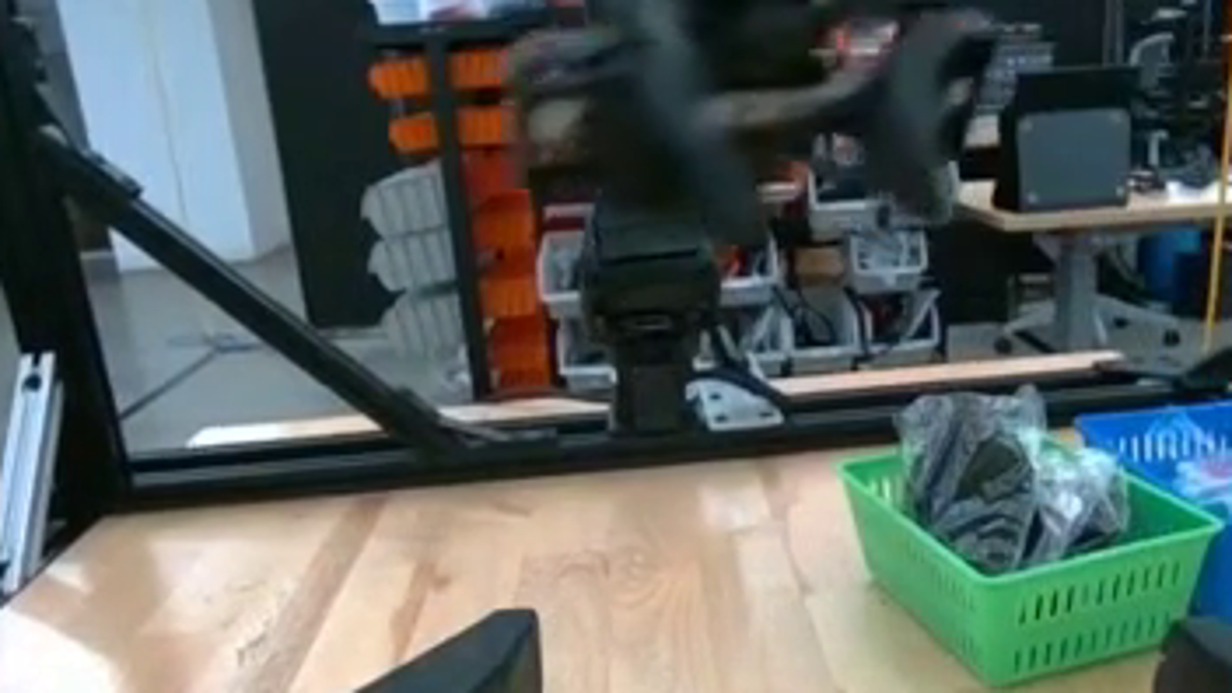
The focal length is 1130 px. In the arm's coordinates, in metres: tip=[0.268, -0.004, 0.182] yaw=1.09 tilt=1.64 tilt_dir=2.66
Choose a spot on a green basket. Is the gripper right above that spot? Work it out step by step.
Green basket: at (1027, 589)
Going straight down, the gripper lands: below the image
Gap right in the image ≈ 0.094 m
Gap up in the image ≈ 0.304 m
Image right, in the arm's axes = (cos(yaw), sin(yaw)) = (cos(1.09), sin(1.09)) = (0.462, 0.887)
Image up, in the arm's axes = (-sin(yaw), cos(yaw)) = (-0.887, 0.462)
Move = gap right * image right + gap up * image up = 0.094 * (0.462, 0.887) + 0.304 * (-0.887, 0.462) = (-0.226, 0.224) m
Goal = tip + move = (0.268, -0.004) + (-0.226, 0.224) = (0.042, 0.220) m
Distance to move = sqrt((-0.226)^2 + 0.224^2) = 0.318 m
Lined up (within 0.02 m)? 0.318 >= 0.02, so no
